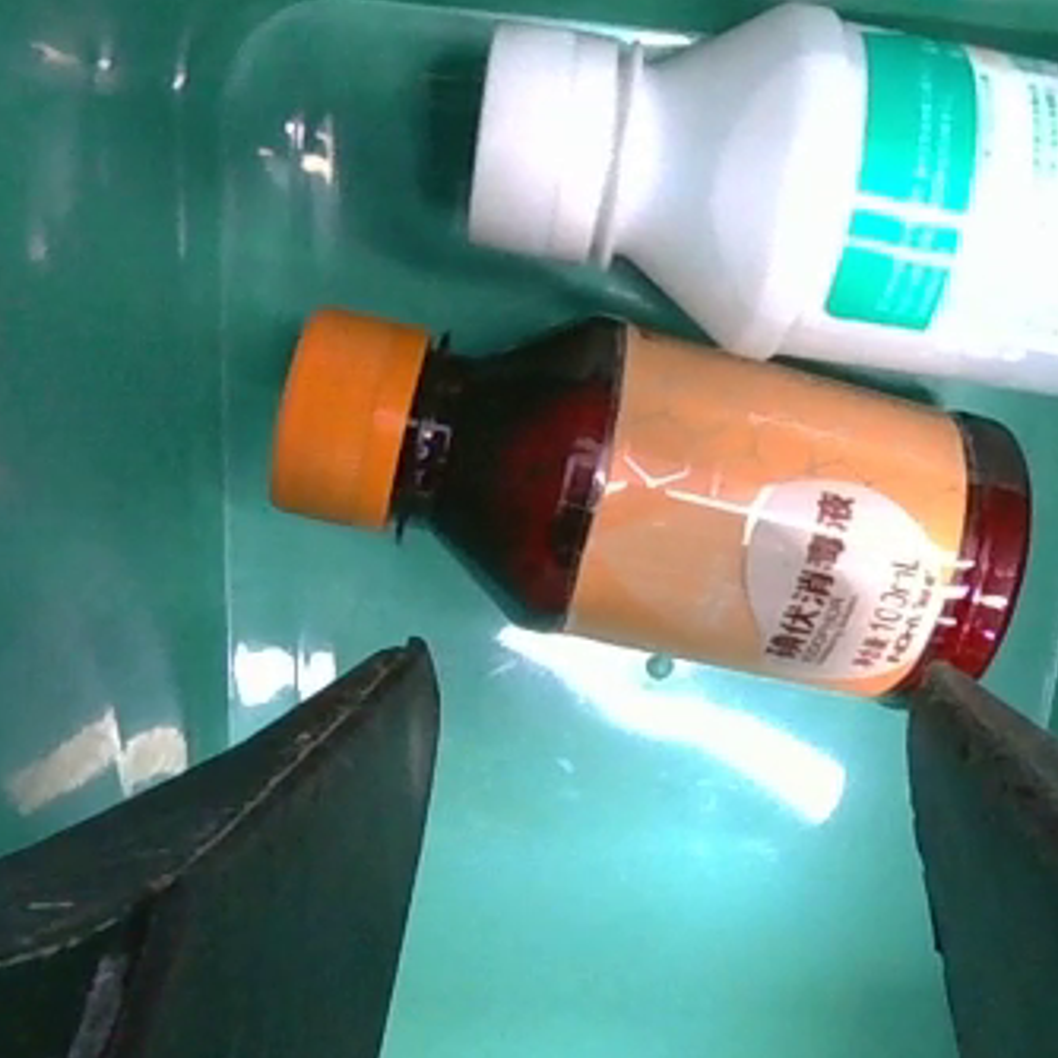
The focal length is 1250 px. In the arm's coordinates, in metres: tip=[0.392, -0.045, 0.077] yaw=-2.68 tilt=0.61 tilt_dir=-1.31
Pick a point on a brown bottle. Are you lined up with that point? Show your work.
Brown bottle: at (704, 530)
Going straight down, the gripper lands at: (644, 622)
Offset right in the picture: about 0.008 m
Offset up in the picture: about 0.014 m
Picture right, in the arm's axes = (cos(yaw), sin(yaw)) = (cos(-2.68), sin(-2.68)) = (-0.895, -0.445)
Picture up, in the arm's axes = (-sin(yaw), cos(yaw)) = (0.445, -0.895)
Move = offset right * picture right + offset up * picture up = 0.008 * (-0.895, -0.445) + 0.014 * (0.445, -0.895) = (-0.001, -0.016) m
Goal = tip + move = (0.392, -0.045) + (-0.001, -0.016) = (0.391, -0.061) m
Distance to move = sqrt((-0.001)^2 + (-0.016)^2) = 0.016 m
Lined up (within 0.02 m)? 0.016 < 0.02, so yes
